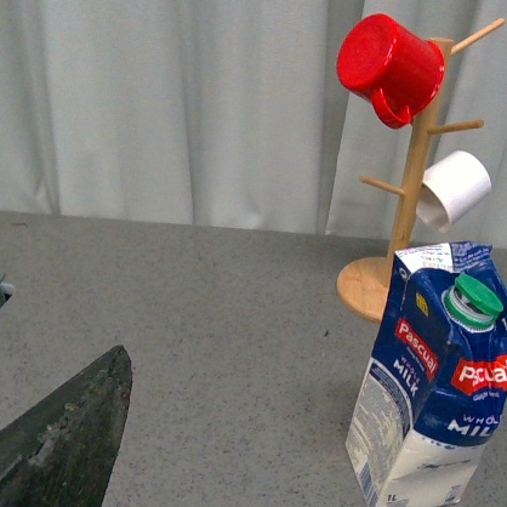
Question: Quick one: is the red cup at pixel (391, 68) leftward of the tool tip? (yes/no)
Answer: No

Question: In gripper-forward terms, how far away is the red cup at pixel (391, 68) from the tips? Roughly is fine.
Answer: Around 35 cm forward.

